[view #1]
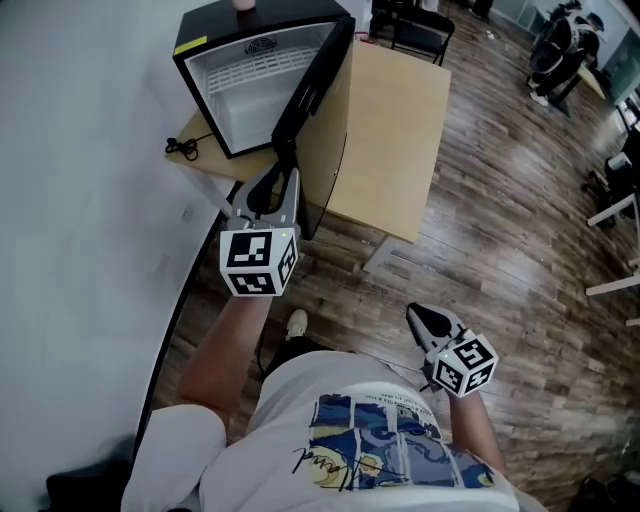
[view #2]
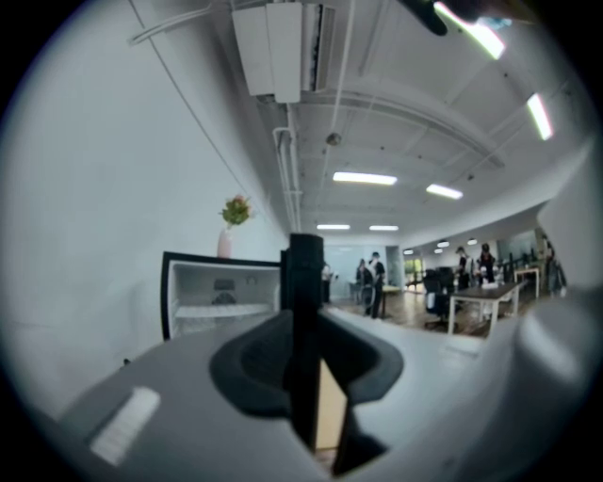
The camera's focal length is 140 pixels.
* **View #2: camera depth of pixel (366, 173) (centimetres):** 224.8
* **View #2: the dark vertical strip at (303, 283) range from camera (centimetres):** 10.6
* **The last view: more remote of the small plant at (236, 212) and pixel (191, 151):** pixel (191, 151)
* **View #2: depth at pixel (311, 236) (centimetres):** 11.2
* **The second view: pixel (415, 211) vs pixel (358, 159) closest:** pixel (358, 159)
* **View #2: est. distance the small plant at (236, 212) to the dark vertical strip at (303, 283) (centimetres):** 55.4
